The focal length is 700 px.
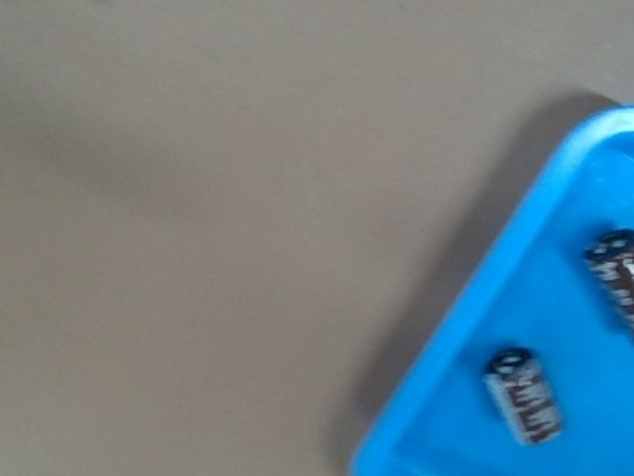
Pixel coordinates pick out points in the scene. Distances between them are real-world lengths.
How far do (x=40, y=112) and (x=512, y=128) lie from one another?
0.811ft

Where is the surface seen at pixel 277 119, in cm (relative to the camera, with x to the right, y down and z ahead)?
(-2.1, -6.1, 36.4)

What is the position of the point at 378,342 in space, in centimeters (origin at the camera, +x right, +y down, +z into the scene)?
(3.5, 5.9, 39.6)

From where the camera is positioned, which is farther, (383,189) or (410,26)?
(383,189)

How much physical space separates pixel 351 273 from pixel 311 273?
0.072 ft

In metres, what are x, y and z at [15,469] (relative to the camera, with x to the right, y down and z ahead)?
(-0.189, 0.145, 0.428)

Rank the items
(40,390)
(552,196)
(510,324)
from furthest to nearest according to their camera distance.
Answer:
(40,390)
(510,324)
(552,196)

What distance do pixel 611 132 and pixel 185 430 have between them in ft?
0.941

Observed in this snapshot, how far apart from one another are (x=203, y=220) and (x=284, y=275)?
0.054 metres

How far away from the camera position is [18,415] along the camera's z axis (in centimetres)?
41.8

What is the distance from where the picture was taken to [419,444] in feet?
1.342

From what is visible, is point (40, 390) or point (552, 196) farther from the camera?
point (40, 390)

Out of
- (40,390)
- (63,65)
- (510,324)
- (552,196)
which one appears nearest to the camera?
(552,196)

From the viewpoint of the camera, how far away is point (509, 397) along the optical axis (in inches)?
14.47

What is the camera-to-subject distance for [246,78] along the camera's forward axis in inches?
14.13

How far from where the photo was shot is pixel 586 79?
1.157 feet

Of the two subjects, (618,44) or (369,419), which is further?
(369,419)

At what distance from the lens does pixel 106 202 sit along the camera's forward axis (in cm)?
37.9

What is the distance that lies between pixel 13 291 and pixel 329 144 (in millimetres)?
199

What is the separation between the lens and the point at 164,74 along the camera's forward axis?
0.360 m

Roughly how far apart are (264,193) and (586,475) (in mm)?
254

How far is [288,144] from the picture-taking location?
1.205ft

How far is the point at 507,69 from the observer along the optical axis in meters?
0.353
